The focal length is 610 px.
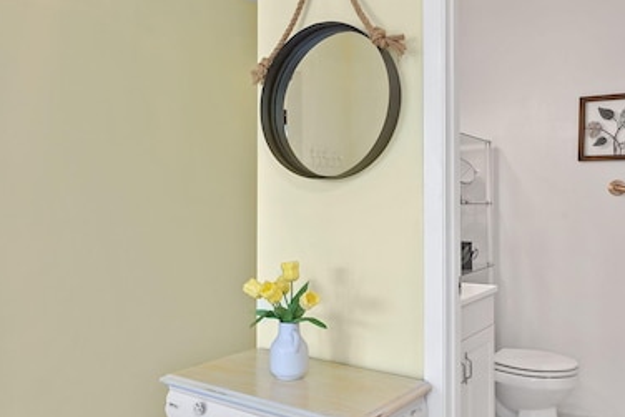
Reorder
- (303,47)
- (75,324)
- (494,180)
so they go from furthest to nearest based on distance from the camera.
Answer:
(494,180), (75,324), (303,47)

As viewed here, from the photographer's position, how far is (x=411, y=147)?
1814 millimetres

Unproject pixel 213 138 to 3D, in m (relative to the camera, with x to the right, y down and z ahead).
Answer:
(-0.54, -0.38, 3.31)

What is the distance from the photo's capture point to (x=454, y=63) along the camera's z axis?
179 cm

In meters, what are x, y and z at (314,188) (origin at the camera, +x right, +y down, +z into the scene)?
(0.01, -0.07, 2.03)

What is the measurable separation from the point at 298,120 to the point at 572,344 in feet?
6.70

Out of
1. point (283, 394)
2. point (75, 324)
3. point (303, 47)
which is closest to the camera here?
point (283, 394)

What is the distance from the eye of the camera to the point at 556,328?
127 inches

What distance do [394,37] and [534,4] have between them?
1.88m

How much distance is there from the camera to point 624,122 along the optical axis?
302 centimetres

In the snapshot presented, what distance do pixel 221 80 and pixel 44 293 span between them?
147cm

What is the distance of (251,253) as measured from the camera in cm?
356

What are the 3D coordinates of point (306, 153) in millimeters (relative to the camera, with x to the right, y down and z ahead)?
(-20, -188, 2081)

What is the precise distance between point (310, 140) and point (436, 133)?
19.4 inches

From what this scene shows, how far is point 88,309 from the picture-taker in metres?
2.75

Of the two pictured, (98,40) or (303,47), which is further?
(98,40)

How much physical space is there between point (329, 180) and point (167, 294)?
4.85 ft

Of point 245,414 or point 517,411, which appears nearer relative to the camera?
point 245,414

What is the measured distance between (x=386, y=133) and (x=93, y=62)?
1586 millimetres

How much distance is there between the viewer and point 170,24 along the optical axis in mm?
3091

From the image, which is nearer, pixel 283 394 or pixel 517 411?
pixel 283 394

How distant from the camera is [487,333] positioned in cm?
268

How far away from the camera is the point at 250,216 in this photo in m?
3.56
